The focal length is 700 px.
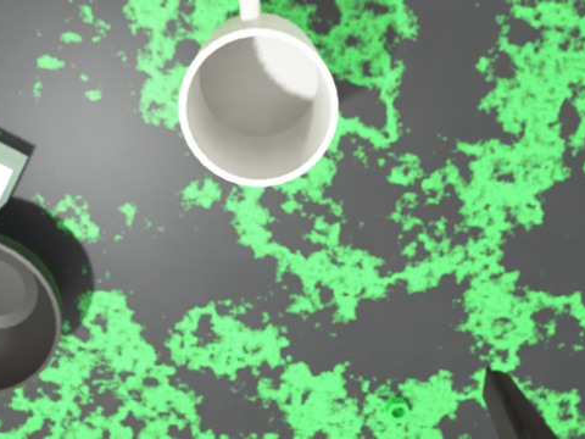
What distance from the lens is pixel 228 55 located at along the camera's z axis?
1.429 feet

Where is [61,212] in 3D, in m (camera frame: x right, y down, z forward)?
(-0.156, -0.005, 0.472)

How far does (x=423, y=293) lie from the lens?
19.96 inches

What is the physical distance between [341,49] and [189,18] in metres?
0.10

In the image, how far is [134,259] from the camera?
487 mm

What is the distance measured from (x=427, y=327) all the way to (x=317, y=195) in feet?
0.44

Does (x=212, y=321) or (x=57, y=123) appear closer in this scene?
(x=57, y=123)

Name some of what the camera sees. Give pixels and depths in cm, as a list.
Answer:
- nut (396, 404): 53.1 cm
- mug (257, 100): 44.7 cm

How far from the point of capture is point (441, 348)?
525mm

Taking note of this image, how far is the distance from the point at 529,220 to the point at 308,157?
0.658 ft

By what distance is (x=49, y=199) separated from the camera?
46.8cm

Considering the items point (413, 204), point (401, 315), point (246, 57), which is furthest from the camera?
point (401, 315)

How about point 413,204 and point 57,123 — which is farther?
point 413,204

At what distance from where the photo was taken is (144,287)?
0.49 metres

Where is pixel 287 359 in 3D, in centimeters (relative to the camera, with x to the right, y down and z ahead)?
(-0.4, 10.4, 52.2)

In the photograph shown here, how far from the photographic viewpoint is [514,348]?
528 millimetres

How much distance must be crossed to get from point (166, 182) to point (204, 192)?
0.03 meters

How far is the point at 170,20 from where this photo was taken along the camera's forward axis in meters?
0.43
